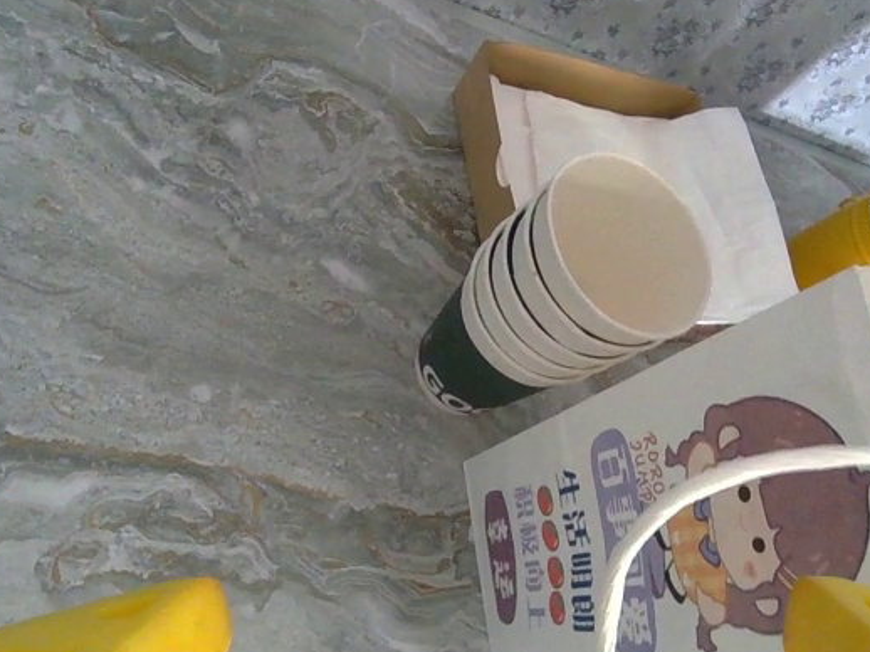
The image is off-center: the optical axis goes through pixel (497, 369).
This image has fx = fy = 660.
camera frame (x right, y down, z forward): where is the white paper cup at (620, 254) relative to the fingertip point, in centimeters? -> (6.0, -9.2, 23.4)
